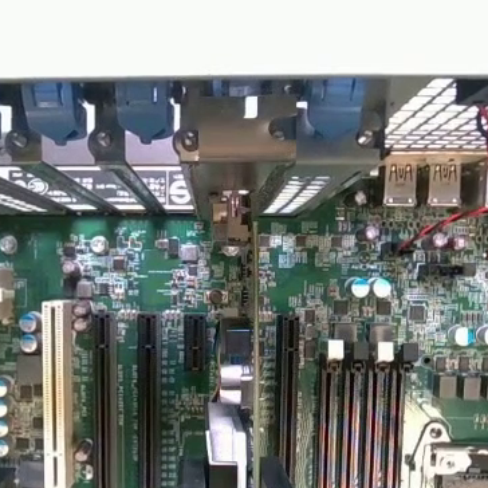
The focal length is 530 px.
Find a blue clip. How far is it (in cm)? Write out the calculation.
Pixel: (145, 110)
Opposite edges: (117, 113), (172, 110)
Apparent span = √((172 - 117)² + (113 - 110)²) = 55 px
Physical span ≈ 1.2 cm
Depth = focal length × physical span / apparent span = 530 × 1.2 / 55 = 11.6 cm
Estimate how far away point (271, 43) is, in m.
0.082
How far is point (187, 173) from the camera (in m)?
0.138
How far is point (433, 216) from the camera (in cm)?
22.6
